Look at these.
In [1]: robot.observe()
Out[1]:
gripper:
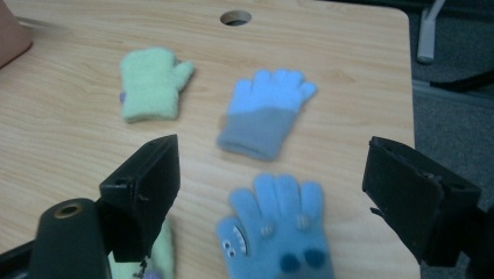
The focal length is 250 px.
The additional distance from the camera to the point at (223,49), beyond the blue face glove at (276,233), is 16 cm.
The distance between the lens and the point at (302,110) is 27 cm.
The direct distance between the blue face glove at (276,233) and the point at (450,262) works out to 13 cm.
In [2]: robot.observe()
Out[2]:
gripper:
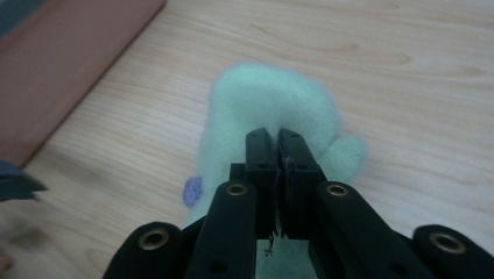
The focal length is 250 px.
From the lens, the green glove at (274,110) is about 10 cm away.
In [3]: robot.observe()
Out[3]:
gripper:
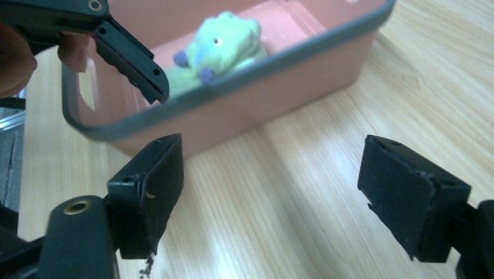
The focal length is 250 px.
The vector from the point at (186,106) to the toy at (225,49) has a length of 9 cm.
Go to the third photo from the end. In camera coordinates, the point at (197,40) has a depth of 36 cm.
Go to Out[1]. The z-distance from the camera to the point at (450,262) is 7 cm.
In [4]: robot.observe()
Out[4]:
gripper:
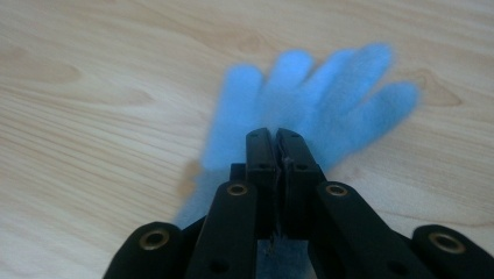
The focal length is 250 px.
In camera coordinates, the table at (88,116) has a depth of 14 cm.
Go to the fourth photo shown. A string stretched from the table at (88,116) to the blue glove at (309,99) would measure 12 cm.
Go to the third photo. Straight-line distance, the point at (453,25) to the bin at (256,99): 24 cm.
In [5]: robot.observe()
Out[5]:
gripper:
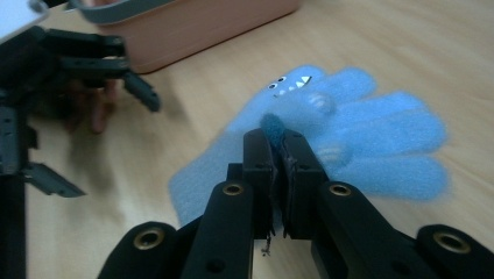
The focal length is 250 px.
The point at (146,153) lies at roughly 24 cm from the camera.
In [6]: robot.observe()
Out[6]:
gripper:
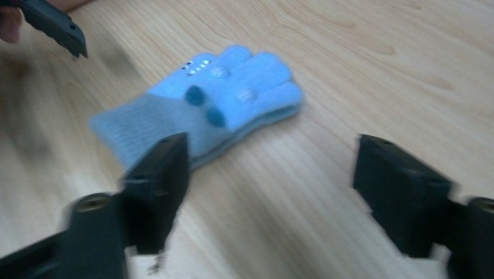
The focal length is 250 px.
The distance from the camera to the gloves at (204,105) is 17 cm.
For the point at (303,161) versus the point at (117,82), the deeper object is the point at (117,82).
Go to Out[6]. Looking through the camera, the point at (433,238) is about 7 cm away.
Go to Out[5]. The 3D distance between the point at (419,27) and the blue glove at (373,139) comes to 18 cm.
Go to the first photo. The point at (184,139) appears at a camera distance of 26 cm.
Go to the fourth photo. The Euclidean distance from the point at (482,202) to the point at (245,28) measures 16 cm.
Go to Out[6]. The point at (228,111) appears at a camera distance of 17 cm.
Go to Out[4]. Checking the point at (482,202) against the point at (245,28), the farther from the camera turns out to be the point at (245,28).
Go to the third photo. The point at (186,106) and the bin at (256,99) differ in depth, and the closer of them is the point at (186,106).
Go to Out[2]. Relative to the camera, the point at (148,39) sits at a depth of 25 cm.
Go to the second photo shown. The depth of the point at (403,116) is 18 cm.
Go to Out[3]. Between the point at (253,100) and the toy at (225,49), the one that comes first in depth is the point at (253,100).
